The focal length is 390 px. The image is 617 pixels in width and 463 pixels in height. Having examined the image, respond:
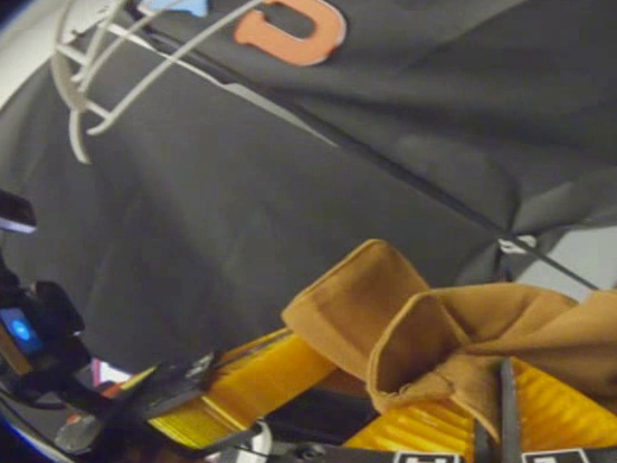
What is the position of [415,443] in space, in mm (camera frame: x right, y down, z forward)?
(23, 62, 86)

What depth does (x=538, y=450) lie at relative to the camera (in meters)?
0.069

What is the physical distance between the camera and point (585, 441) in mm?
66

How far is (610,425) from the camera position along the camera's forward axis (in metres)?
0.068

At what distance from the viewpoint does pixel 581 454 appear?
0.183ft

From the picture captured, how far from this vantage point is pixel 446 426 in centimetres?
9.0

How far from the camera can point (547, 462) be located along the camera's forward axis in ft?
0.188

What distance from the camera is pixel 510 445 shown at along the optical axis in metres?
0.072

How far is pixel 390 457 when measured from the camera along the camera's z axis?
74 millimetres

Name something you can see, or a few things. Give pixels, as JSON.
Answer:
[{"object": "brown garment", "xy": [554, 329]}]
